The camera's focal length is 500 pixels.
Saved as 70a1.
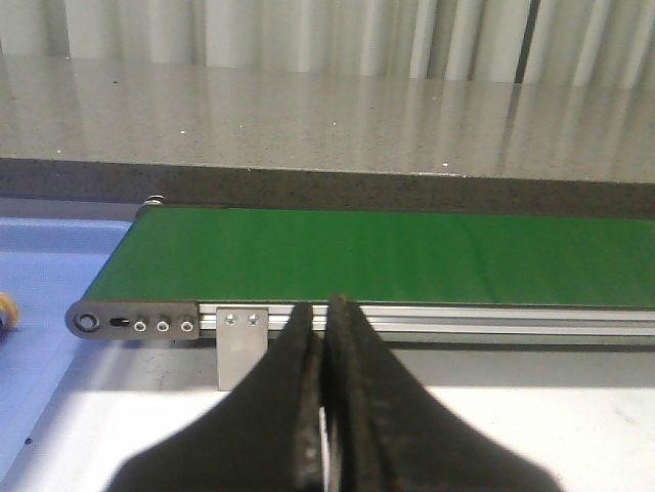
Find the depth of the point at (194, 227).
42.3 cm
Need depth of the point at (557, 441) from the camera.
32.9 cm
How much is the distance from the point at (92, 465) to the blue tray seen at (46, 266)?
24.9 cm
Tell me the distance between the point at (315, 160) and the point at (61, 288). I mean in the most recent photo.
26.8 cm
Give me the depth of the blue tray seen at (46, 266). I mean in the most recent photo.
48.2 cm
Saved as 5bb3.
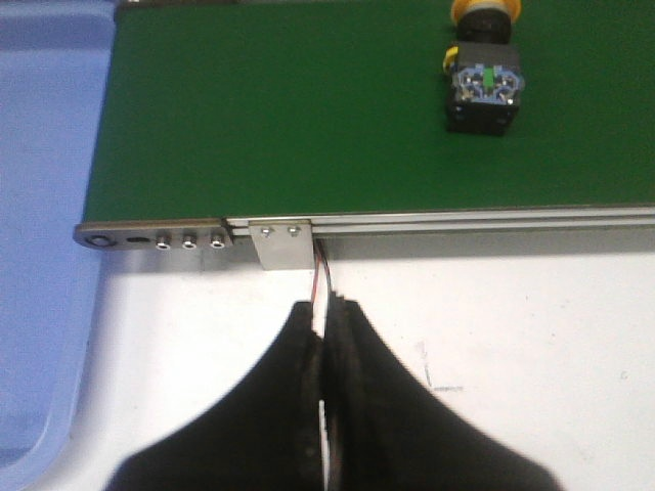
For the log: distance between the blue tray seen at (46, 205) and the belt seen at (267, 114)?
17.3 cm
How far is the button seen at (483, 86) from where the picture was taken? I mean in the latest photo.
26.2 cm
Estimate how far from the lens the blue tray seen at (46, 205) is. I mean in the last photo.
34.4 cm
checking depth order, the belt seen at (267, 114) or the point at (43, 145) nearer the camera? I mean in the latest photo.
The belt seen at (267, 114)
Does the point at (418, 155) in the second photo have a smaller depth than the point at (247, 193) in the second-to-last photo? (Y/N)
Y
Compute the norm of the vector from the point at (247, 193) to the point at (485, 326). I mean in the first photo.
27.0 cm
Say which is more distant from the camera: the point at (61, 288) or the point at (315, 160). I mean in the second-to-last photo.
The point at (315, 160)
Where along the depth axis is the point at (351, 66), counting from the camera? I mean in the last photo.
30.4 cm
